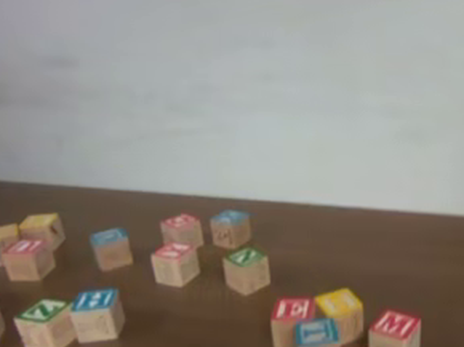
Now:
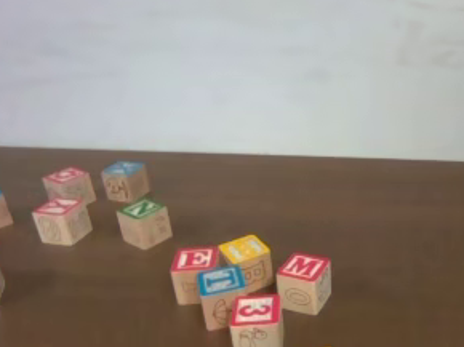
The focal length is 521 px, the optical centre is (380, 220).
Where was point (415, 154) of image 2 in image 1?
out of view
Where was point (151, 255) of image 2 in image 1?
[251, 301]
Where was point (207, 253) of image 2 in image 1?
[304, 304]
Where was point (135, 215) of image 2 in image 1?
[239, 262]
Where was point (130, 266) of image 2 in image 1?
[233, 311]
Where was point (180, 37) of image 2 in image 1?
[287, 98]
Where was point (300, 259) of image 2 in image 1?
[391, 317]
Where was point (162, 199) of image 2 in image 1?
[263, 247]
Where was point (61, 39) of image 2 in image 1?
[185, 98]
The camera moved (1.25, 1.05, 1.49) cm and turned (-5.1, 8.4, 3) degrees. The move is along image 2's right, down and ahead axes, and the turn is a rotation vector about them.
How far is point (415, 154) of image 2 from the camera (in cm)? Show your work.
Match in image 1: out of view, so can't triangulate
Estimated depth: about 63.1 cm
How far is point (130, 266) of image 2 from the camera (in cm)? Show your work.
Match in image 1: (233, 311)
Lens distortion: small
With the camera's turn undone = (233, 311) rotated by (5.1, -8.4, -3) degrees = (153, 277)
Parallax in x = 153 - 130 = 23 px
Pixels from centre = 153 - 380 = -227 px
Depth = (focal length * move right - pixels from centre * move ahead) / parallax = (521 * 1.25 - (-227) * 1.49) / 23 = (651.25 - (-338.23)) / 23 = 989.48 / 23 = 43.0 cm
